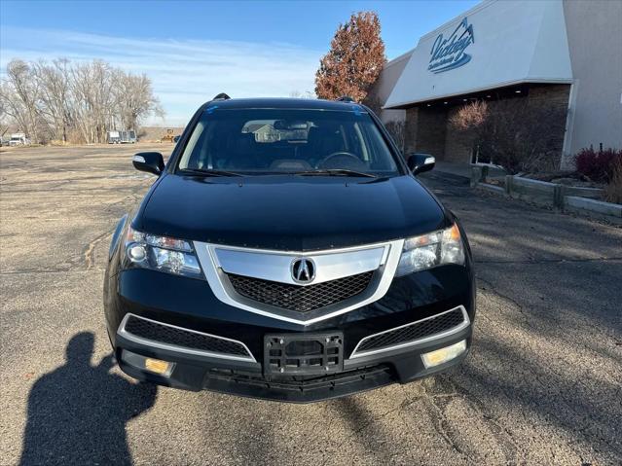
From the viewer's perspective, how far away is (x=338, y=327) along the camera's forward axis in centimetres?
208

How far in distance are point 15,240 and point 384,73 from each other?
89.4 feet

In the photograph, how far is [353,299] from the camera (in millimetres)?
2129

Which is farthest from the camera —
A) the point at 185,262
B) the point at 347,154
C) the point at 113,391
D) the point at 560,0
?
the point at 560,0

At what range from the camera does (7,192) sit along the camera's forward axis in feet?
42.0

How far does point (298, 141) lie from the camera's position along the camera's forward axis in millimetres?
3682

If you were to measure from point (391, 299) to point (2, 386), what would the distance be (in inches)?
97.1

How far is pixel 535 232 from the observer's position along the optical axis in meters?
7.02

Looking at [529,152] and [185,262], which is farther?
[529,152]

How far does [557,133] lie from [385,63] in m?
19.8

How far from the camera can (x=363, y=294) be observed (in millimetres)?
2140

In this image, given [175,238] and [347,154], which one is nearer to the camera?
[175,238]

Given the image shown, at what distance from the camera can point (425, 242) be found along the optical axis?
2.34m

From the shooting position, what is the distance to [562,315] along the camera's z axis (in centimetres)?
390

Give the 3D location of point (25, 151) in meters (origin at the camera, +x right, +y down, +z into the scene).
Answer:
(-28.91, -8.29, 46.81)

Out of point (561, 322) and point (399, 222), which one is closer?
point (399, 222)

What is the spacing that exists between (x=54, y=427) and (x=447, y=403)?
7.08ft

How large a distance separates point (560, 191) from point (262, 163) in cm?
733

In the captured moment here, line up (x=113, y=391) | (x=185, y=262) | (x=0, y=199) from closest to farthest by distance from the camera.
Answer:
(x=185, y=262) → (x=113, y=391) → (x=0, y=199)

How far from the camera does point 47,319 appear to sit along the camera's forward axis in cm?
384

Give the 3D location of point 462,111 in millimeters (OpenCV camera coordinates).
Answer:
(4797, -3844, 14573)

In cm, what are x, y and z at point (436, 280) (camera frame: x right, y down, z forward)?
(62, 24, 228)

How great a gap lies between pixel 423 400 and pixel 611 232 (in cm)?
581
